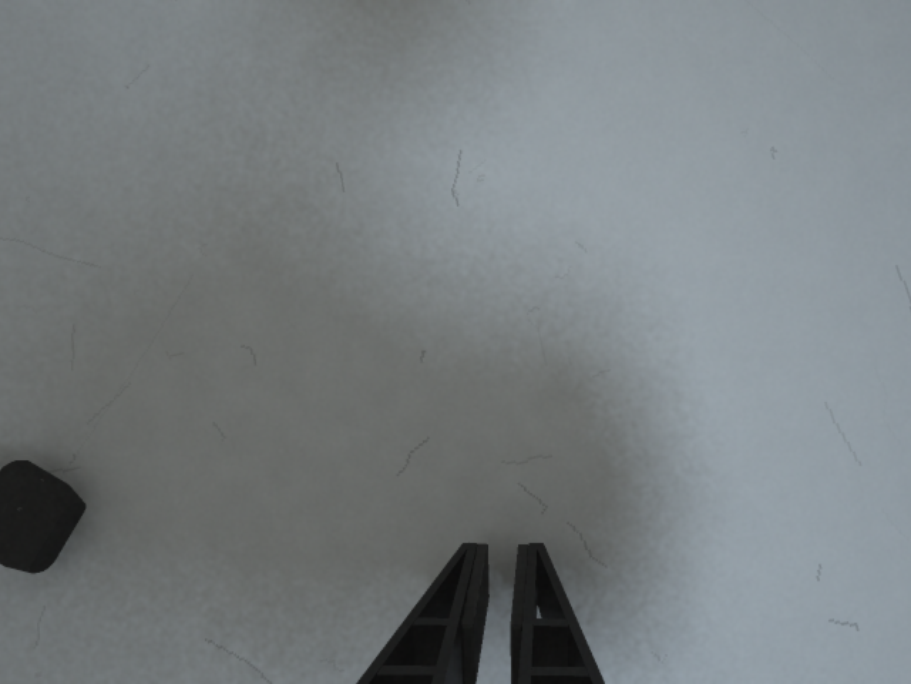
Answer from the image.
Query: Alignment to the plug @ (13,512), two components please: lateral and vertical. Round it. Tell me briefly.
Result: 4 inches to the left and 0 inches up.
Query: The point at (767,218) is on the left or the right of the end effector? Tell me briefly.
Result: Easy: right.
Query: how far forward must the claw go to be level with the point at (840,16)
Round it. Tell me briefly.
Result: Looks like 2 inches.
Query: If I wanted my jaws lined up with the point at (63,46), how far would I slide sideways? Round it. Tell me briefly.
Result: About 5 inches to the left.
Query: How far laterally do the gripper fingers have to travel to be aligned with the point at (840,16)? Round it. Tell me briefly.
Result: For the point at (840,16): 3 inches to the right.
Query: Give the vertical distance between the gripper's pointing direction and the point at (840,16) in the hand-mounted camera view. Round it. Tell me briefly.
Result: 5 inches up.
